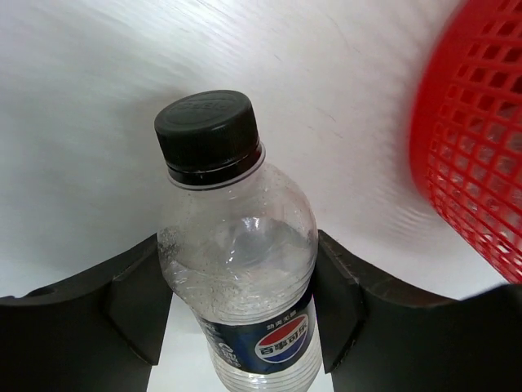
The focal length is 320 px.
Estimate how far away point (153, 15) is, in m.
0.116
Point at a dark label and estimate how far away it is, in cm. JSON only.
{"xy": [265, 347], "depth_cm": 11.9}
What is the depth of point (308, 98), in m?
0.154
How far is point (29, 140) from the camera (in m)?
0.123
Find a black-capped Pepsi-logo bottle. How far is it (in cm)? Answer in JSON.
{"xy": [238, 234], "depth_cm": 9.9}
